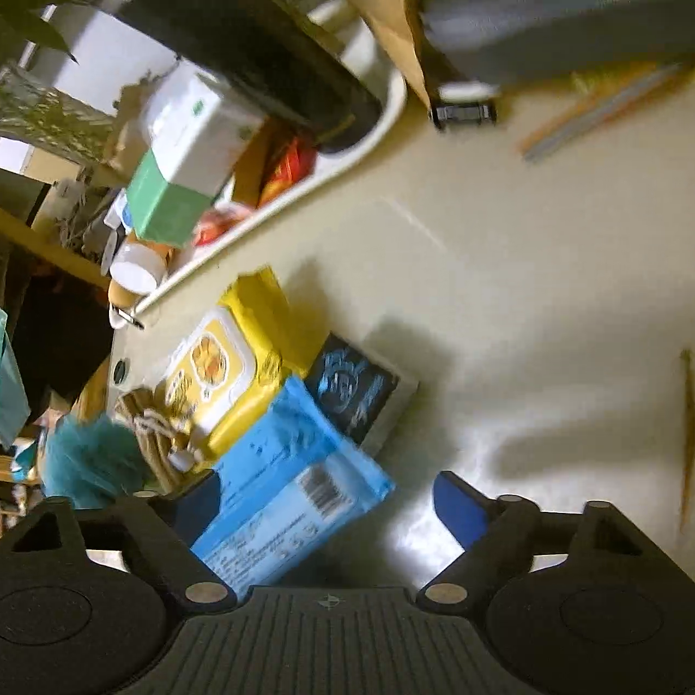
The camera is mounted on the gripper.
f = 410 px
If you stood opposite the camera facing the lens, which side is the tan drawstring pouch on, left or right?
Right.
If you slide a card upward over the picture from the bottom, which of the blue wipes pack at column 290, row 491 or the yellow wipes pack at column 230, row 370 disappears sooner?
The blue wipes pack.
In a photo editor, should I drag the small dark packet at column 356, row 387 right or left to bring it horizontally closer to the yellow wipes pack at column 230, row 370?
Left.
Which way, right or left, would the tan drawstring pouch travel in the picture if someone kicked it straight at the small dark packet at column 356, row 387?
Right.
